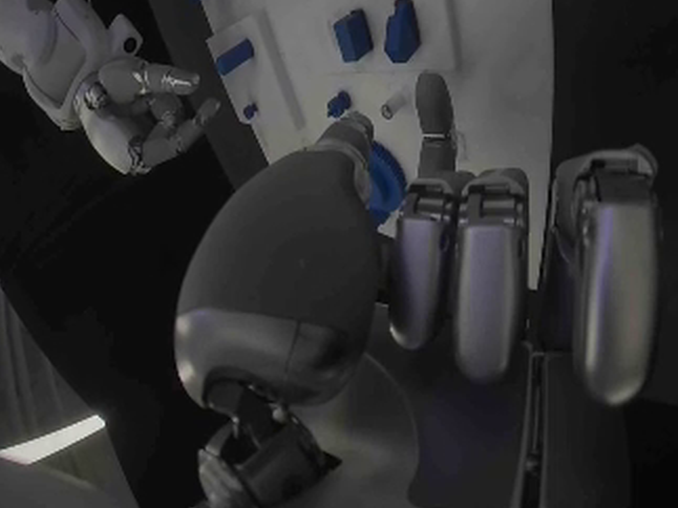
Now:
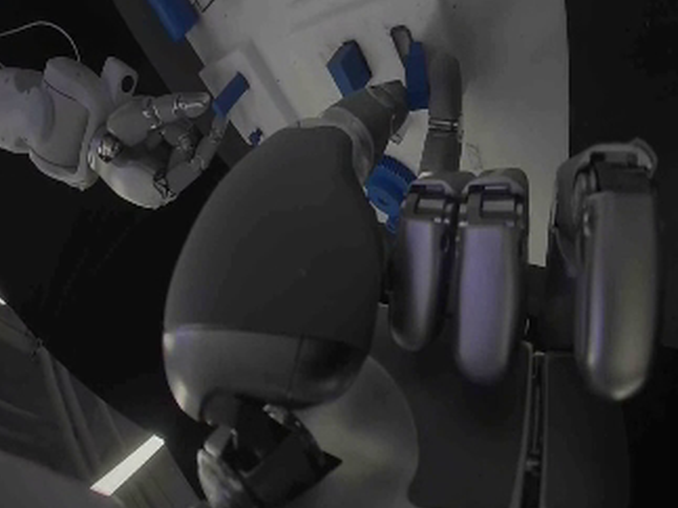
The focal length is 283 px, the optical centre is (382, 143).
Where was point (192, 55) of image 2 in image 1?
[202, 21]
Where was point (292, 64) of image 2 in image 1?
[299, 35]
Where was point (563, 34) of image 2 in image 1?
[549, 21]
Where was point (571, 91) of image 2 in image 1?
[556, 81]
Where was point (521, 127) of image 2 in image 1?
[507, 116]
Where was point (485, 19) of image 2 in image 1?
[481, 2]
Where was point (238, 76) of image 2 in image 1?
[245, 42]
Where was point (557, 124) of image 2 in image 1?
[540, 115]
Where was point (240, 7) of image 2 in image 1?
out of view
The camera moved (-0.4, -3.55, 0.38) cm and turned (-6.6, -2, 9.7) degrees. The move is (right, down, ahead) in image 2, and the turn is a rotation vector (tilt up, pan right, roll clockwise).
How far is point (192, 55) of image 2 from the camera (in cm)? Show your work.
Match in image 1: (202, 21)
Lens distortion: too large to triangulate
Estimated depth ≈ 33.9 cm
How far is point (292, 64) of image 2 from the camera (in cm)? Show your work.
Match in image 1: (299, 35)
Lens distortion: too large to triangulate
Estimated depth ≈ 21.6 cm
